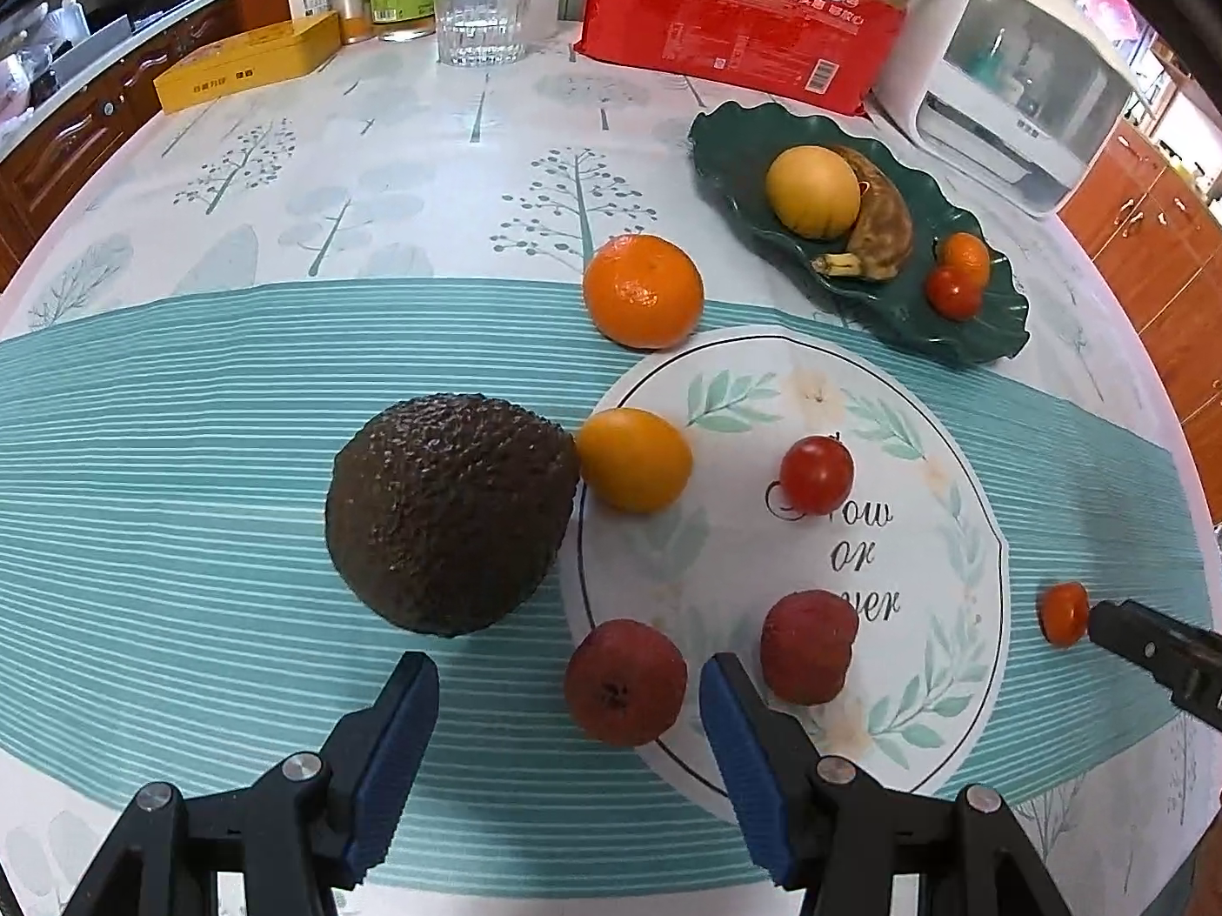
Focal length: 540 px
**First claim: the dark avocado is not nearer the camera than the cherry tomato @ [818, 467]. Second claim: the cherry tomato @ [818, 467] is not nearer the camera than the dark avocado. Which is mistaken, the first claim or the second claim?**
The first claim.

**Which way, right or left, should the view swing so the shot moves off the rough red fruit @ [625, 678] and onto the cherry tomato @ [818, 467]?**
Right.

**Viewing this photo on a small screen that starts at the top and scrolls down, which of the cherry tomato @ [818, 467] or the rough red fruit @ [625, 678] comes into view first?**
The cherry tomato.

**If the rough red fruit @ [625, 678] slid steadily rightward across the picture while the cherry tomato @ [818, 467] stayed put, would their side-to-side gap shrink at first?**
Yes.

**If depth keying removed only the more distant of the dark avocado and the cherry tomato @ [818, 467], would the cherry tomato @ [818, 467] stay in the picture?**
No.

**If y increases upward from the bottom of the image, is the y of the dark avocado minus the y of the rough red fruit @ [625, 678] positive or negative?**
Positive.

